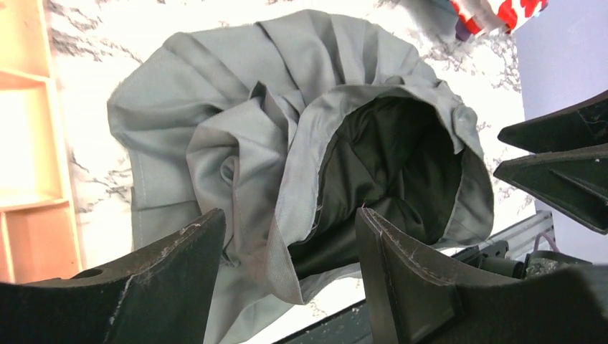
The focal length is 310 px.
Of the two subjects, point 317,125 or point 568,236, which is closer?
point 317,125

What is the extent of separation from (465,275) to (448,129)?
0.219 metres

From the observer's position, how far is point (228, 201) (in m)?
0.248

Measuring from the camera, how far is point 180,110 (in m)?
0.268

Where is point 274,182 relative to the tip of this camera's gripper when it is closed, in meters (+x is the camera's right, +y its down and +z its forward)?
(-0.019, -0.013, 0.102)

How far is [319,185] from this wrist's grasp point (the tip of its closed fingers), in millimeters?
127

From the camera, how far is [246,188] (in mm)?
243

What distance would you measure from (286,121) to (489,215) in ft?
0.723

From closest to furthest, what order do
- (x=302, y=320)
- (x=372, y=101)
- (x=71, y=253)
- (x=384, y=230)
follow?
1. (x=384, y=230)
2. (x=71, y=253)
3. (x=372, y=101)
4. (x=302, y=320)

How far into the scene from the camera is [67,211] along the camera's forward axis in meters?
0.205

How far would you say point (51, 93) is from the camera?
0.202m

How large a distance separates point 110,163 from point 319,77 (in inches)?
8.50

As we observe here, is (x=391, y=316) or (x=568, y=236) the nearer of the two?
(x=391, y=316)

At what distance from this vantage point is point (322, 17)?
1.132 ft

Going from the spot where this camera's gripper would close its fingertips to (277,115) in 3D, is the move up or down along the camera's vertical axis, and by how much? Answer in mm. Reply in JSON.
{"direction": "up", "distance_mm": 71}

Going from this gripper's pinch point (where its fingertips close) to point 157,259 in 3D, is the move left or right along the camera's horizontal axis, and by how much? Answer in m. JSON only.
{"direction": "left", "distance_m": 0.034}

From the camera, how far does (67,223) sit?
0.206m

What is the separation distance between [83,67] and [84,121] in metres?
0.044

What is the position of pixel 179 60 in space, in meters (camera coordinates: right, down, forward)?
(-0.116, -0.104, 0.280)

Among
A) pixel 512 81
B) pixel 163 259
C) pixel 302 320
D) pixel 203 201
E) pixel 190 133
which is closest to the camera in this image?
pixel 163 259

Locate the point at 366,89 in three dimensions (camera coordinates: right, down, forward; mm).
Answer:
(55, -80, 285)

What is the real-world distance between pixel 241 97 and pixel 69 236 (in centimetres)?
18.5

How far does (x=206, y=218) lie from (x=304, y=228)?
108 millimetres

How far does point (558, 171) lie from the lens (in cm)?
22.5

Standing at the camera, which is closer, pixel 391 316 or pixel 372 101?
pixel 391 316

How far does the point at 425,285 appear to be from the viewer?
0.218 ft

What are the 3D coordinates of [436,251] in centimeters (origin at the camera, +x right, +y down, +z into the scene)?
(3.9, 2.3, 9.2)
